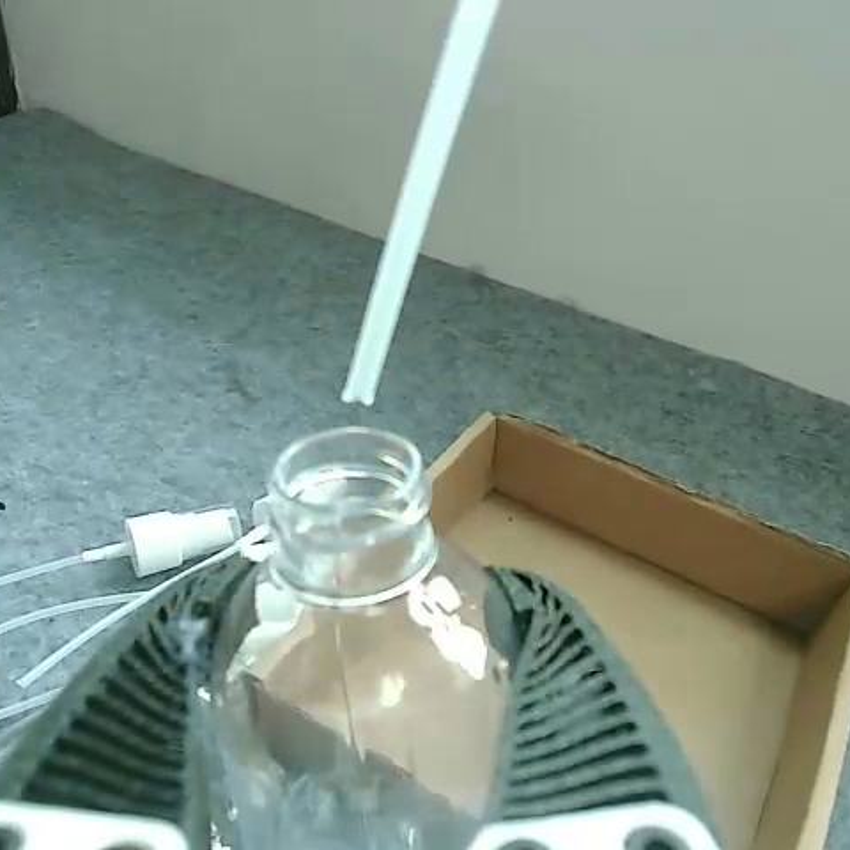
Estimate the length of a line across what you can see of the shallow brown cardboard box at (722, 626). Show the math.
Actual span: about 15.7 cm
Edges: (539, 425), (843, 759)
Apparent span = sqrt((843 - 539)^2 + (759 - 425)^2) = 452 px
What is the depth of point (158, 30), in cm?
58.2
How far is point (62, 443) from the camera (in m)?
0.366
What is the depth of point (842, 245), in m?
0.401
